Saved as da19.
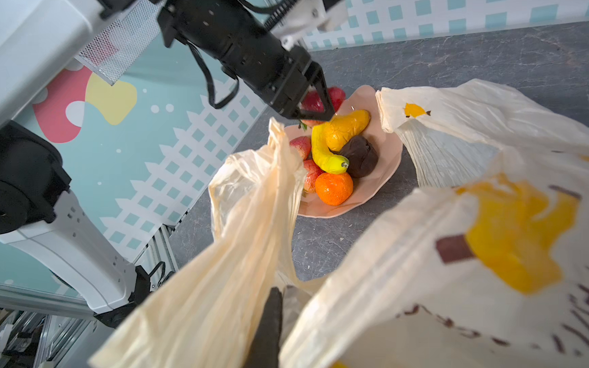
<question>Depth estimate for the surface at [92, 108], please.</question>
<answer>50.9 centimeters.</answer>
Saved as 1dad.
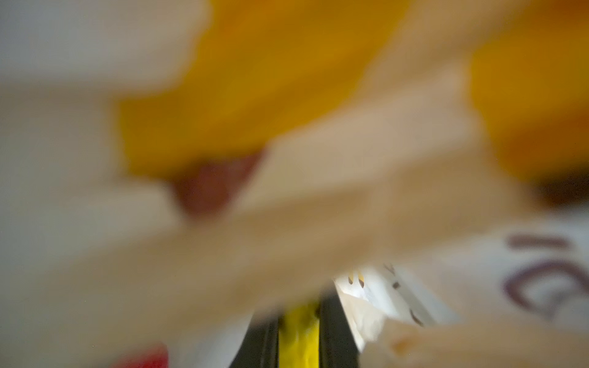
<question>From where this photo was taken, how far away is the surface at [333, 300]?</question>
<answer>7.9 centimeters.</answer>
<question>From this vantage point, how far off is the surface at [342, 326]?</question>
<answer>6.8 centimeters.</answer>
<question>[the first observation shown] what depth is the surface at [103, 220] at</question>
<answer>59.4 centimeters.</answer>
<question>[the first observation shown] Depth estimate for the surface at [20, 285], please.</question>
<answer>54.3 centimeters.</answer>
